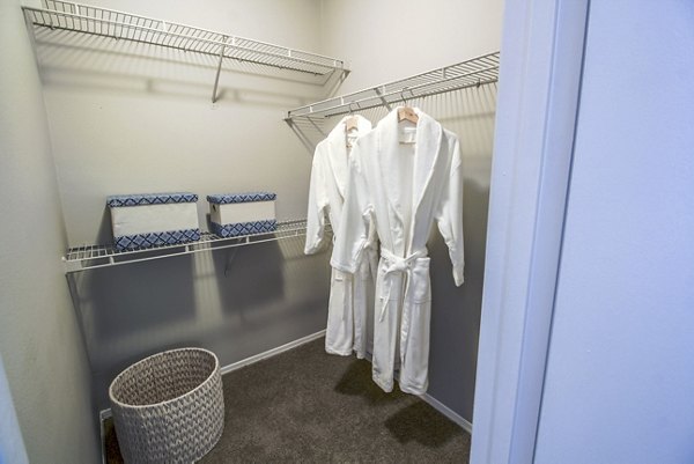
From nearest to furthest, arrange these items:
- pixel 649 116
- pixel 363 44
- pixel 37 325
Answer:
1. pixel 649 116
2. pixel 37 325
3. pixel 363 44

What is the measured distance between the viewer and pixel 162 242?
1324 millimetres

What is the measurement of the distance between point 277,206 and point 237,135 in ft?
1.54

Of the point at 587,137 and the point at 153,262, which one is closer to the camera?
the point at 587,137

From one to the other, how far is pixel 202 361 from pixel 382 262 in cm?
109

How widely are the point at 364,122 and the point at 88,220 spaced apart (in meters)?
1.36

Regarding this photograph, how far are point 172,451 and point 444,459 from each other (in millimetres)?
1126

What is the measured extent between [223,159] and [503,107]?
1.55m

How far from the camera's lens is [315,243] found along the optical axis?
160 cm

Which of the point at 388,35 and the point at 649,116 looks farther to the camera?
the point at 388,35

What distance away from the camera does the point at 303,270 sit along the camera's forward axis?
6.89 ft

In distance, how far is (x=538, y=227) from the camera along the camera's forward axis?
44 centimetres

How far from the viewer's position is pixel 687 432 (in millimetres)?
347

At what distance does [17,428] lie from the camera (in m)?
0.30

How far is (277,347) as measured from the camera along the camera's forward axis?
203 centimetres

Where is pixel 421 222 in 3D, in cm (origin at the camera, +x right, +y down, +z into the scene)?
(29, -4, 118)

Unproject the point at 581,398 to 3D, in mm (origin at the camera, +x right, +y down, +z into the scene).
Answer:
(344, 245, 444)

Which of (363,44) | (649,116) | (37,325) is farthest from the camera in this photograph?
(363,44)

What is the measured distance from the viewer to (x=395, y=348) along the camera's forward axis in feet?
4.13

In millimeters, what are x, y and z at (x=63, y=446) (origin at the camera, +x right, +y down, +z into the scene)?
(-654, 493, 696)

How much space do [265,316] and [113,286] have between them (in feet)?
2.72

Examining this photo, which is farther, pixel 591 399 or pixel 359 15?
pixel 359 15

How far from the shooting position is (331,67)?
1762 millimetres
